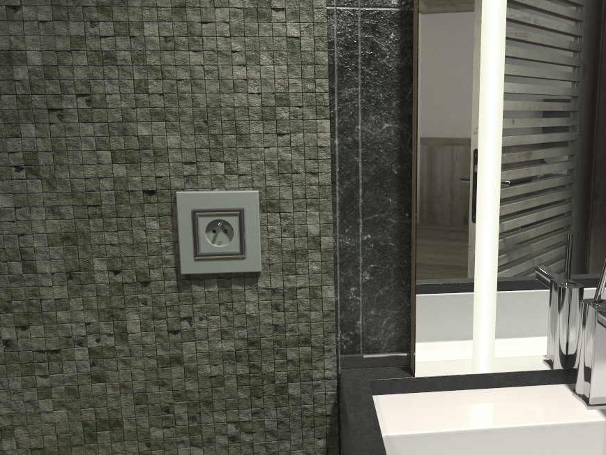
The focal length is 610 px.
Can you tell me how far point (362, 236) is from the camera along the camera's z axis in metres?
0.98

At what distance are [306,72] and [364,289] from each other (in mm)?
357

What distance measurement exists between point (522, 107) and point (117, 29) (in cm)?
61

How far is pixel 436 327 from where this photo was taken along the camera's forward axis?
0.96m

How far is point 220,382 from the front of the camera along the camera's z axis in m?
1.02

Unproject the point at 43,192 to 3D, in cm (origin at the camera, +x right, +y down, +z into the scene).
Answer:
(-38, -5, 97)

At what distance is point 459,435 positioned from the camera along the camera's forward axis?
2.83 feet

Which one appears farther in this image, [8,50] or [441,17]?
[8,50]

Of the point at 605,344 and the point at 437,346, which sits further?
the point at 437,346

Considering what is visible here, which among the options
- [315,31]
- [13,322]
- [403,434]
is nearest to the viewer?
[403,434]

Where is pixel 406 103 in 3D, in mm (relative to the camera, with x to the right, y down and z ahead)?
(163, -194, 941)

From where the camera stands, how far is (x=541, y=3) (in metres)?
0.87

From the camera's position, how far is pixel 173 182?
97cm

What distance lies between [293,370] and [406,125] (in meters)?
0.44

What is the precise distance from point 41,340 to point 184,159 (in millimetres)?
360

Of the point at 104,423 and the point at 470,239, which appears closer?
the point at 470,239

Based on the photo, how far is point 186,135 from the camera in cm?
95

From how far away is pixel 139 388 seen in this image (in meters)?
1.02

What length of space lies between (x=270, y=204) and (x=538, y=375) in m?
0.52

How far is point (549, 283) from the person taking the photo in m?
0.95

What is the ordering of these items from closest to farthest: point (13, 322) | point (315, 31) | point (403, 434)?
point (403, 434) → point (315, 31) → point (13, 322)

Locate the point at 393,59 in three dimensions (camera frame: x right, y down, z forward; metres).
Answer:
(0.14, -0.26, 0.93)

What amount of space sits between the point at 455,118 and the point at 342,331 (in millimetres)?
391
